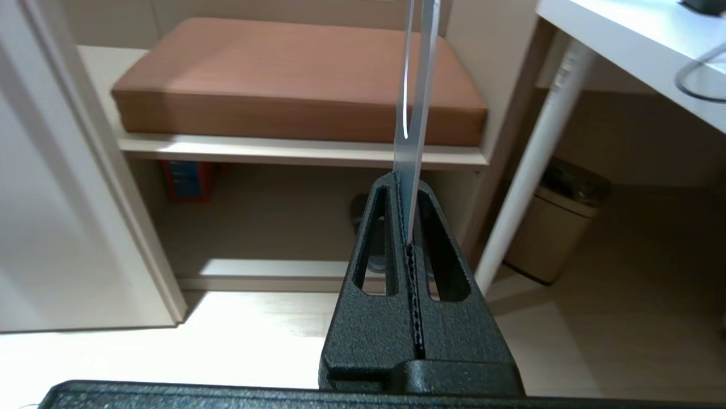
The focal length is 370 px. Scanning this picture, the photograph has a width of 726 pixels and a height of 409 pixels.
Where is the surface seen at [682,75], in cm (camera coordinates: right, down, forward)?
(25.2, -10.3, 28.5)

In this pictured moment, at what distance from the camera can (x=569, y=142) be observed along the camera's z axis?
50.86 inches

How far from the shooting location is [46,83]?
47.4cm

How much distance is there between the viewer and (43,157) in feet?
1.775

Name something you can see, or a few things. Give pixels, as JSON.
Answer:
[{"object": "sign", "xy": [418, 103]}]

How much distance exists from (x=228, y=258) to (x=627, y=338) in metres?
1.022

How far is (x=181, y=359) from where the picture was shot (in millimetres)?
796

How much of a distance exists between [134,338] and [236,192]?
465 mm

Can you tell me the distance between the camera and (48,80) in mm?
472

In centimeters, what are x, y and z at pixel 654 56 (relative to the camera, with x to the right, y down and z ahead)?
(25.7, -13.3, 31.8)

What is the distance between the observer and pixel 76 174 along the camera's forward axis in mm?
565

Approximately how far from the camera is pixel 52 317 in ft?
2.583

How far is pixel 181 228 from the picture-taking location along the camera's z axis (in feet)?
3.249

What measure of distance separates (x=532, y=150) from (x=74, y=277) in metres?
0.882

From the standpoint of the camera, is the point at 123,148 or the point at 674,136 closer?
the point at 123,148

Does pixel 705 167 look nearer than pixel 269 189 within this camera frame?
No

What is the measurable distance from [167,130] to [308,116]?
0.267 metres

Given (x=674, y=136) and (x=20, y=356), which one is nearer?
(x=20, y=356)
